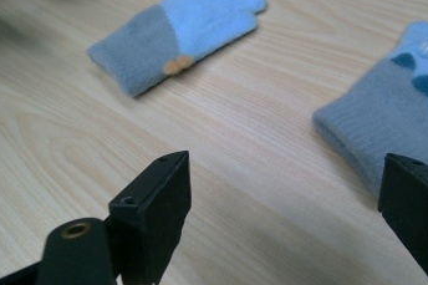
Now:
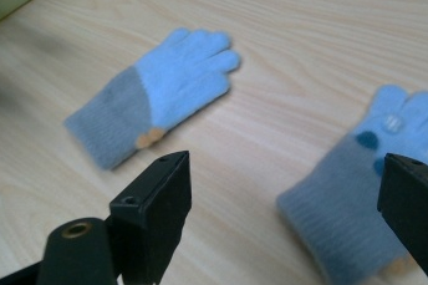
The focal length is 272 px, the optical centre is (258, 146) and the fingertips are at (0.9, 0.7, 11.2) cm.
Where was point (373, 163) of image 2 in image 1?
[412, 80]
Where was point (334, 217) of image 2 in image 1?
[376, 124]
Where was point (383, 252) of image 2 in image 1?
out of view
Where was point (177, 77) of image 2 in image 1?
[204, 14]
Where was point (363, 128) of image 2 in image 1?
[398, 53]
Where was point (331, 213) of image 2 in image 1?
[373, 121]
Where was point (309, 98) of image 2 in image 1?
[338, 36]
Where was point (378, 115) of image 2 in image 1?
[412, 43]
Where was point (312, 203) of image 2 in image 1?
[353, 113]
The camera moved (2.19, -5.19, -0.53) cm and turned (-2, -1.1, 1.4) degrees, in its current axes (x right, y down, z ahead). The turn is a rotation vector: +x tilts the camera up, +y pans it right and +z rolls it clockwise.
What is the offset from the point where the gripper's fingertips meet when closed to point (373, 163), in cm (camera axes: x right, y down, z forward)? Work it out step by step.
In image 1: (412, 80)
Lens distortion: small
Without the rotation = (412, 80) rotated by (2, 1.1, -1.4) degrees = (419, 65)
Shift in y = 65 - 163 = -98 px
Pixels from centre = 65 - 146 = -81 px
Depth = (focal length · move down - pixels from centre · move ahead) / shift = (272 · (-5.19) - (-81) · (-0.53)) / (-98) = (-1411.68 - 42.93) / (-98) = -1454.61 / (-98) = 14.8 cm
Right of the camera = (x - centre x) · depth / focal length = (373 - 258) · 14.8 / 272 = 6.3 cm
Down from the camera = (y - centre y) · depth / focal length = (163 - 146) · 14.8 / 272 = 0.9 cm
From the fingertips = (right, down, depth) - fingertips = (6.3, 0.9, 14.8) - (0.9, 0.7, 11.2) = (5.4, 0.2, 3.6) cm
Would the fingertips close on that exact spot? no
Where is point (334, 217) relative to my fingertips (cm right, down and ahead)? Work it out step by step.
In image 1: (376, 124)
Lens distortion: small
Without the rotation = (376, 124) rotated by (2, 1.1, -1.4) degrees = (382, 111)
Shift in y = 111 - 217 = -106 px
Pixels from centre = 111 - 146 = -35 px
Depth = (focal length · move down - pixels from centre · move ahead) / shift = (272 · (-5.19) - (-35) · (-0.53)) / (-106) = (-1411.68 - 18.55) / (-106) = -1430.23 / (-106) = 13.5 cm
Right of the camera = (x - centre x) · depth / focal length = (334 - 258) · 13.5 / 272 = 3.8 cm
Down from the camera = (y - centre y) · depth / focal length = (217 - 146) · 13.5 / 272 = 3.5 cm
From the fingertips = (right, down, depth) - fingertips = (3.8, 3.5, 13.5) - (0.9, 0.7, 11.2) = (2.9, 2.8, 2.3) cm
Would the fingertips close on that exact spot? no
